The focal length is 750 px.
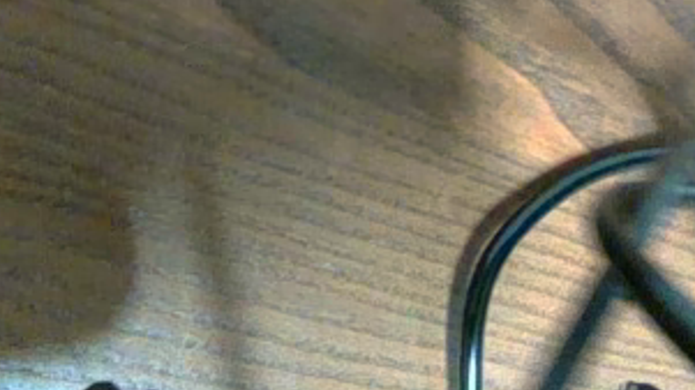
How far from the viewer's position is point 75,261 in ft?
0.355

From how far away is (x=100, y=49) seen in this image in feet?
0.340

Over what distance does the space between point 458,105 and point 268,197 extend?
39 millimetres

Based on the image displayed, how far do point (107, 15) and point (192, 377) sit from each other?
57mm

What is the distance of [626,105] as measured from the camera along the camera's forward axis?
0.156 metres

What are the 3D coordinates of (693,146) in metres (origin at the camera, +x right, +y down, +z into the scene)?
(0.080, -0.011, 0.169)

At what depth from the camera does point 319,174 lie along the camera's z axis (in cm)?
12.4

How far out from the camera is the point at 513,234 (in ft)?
0.480

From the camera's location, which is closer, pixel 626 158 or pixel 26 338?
pixel 26 338

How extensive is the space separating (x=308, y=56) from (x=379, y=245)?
3.6 cm

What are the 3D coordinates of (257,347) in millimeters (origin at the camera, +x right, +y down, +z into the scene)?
(-15, 25, 125)

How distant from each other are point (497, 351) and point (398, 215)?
40 mm

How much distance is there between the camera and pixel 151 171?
0.363ft

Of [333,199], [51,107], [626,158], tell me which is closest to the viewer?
[51,107]

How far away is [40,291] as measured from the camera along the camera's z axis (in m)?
0.107

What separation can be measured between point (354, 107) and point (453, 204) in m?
0.029

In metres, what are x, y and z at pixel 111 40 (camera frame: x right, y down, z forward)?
(-0.032, -0.021, 0.104)

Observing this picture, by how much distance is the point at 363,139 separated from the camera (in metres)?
0.127

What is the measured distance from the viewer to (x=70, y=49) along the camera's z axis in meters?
0.102

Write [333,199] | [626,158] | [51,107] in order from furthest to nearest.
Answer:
[626,158]
[333,199]
[51,107]

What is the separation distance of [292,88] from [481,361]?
2.68 inches

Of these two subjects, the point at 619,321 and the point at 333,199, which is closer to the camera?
the point at 333,199
